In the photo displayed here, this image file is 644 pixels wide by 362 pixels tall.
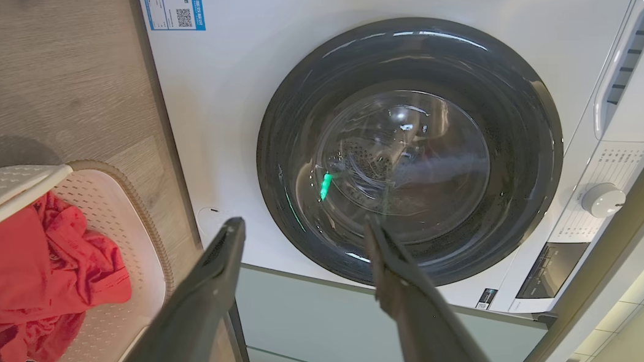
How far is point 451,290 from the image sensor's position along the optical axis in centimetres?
63.2

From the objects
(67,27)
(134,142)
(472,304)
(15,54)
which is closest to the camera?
(15,54)

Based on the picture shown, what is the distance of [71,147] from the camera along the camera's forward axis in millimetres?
430

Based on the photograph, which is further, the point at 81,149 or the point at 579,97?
the point at 81,149

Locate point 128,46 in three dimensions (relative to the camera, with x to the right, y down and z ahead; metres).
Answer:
(-0.335, -0.233, 0.505)

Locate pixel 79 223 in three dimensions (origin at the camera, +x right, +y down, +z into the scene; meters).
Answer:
(-0.333, 0.059, 0.396)

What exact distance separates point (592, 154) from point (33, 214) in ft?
2.49

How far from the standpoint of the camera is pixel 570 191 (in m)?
0.48

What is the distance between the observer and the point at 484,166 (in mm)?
490

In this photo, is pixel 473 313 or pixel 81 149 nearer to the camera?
pixel 81 149

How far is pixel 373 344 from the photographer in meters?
0.82

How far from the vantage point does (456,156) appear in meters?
0.50

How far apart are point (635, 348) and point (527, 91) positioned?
1.53 m

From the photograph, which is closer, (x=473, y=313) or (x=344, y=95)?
(x=344, y=95)

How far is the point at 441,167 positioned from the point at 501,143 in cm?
9.6

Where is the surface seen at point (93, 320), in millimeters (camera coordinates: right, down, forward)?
(-350, 214, 435)

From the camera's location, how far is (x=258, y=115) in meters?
0.52

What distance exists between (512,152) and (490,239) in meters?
0.16

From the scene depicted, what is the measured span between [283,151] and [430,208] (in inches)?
11.22

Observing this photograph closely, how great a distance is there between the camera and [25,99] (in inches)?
14.29

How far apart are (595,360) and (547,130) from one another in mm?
1629

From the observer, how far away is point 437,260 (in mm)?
573

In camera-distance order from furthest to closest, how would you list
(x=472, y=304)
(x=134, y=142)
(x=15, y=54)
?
1. (x=472, y=304)
2. (x=134, y=142)
3. (x=15, y=54)
